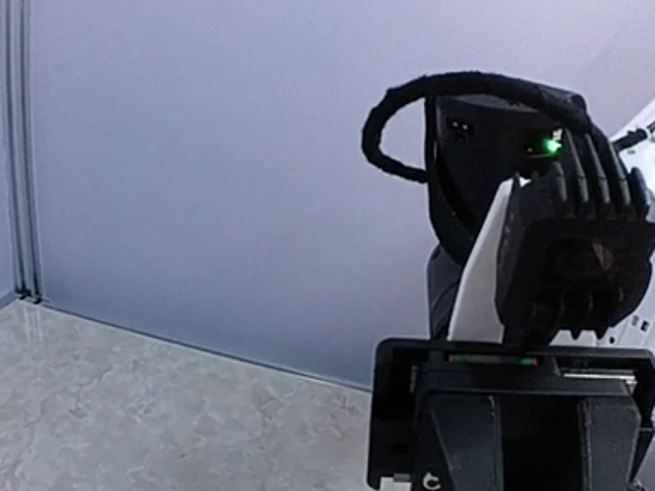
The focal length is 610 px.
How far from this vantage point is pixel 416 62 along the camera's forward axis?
640 mm

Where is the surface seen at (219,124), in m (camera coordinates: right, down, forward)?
(-0.128, -0.148, 0.717)

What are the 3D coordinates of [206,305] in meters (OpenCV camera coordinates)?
(-0.164, 0.081, 0.807)

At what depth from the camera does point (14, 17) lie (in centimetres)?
71.3

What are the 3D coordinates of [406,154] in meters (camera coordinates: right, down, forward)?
(0.089, -0.101, 0.671)

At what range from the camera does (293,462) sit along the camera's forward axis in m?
0.56

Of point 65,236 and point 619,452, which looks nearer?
point 619,452

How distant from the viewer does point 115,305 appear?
33.35 inches

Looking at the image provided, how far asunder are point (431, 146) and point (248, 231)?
1.754 ft

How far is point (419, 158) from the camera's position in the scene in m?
0.68

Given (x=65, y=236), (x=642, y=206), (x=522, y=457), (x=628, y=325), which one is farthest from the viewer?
(x=65, y=236)

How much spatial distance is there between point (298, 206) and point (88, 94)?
1.050ft

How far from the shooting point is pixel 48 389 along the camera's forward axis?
2.018ft

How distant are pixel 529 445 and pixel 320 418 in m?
0.49

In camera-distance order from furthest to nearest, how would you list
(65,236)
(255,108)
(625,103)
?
(65,236) → (255,108) → (625,103)

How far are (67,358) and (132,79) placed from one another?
0.36m

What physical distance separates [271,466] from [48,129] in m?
0.55

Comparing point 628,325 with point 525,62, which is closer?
point 628,325

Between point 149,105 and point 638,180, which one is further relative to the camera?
point 149,105

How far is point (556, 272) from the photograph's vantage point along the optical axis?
0.463ft

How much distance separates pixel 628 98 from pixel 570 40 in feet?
0.29

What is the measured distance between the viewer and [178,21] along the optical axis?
685mm

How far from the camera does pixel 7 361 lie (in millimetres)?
651
